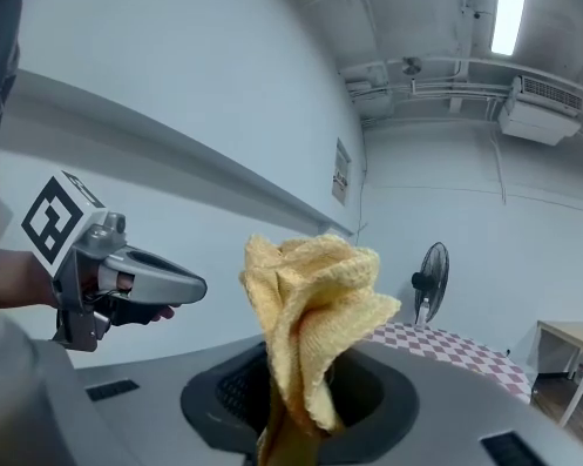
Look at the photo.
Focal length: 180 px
which is deeper the point at (203, 233) or the point at (144, 241)
Options: the point at (203, 233) | the point at (144, 241)
the point at (203, 233)
Find the distance between the point at (217, 330) and the camera.
Options: 0.17 meters | 1.61 meters | 0.77 meters | 0.37 meters
0.77 meters
ok so the point at (320, 217) and the point at (429, 159), which one is further away from the camera in this shot
Options: the point at (429, 159) | the point at (320, 217)
the point at (429, 159)
What's the distance to the point at (215, 216) from the camera position?
Options: 0.75 meters | 0.46 meters
0.75 meters
Estimate how far from the lens the point at (151, 343) is.
Options: 0.50 meters | 0.13 meters | 0.25 meters
0.50 meters
How much is the distance from the point at (217, 330) to the point at (320, 217)?
Options: 4.48 meters | 1.08 meters | 2.20 meters
1.08 meters
